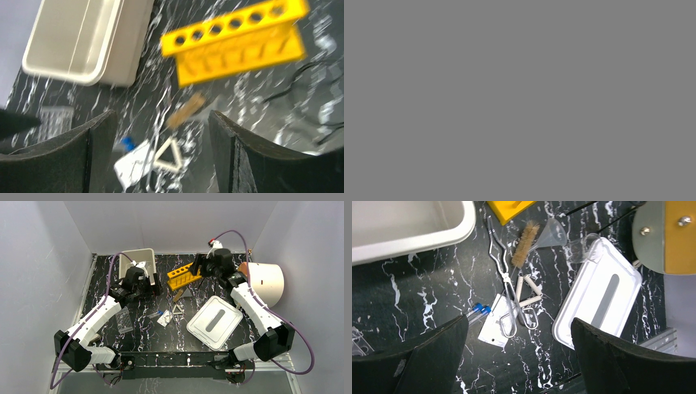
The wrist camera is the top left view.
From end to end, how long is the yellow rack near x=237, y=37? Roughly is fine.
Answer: Around 23 cm
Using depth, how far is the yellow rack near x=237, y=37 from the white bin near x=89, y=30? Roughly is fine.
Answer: Around 39 cm
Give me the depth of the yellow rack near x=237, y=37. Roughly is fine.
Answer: Around 35 cm
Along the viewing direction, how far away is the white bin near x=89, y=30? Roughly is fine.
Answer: Around 55 cm
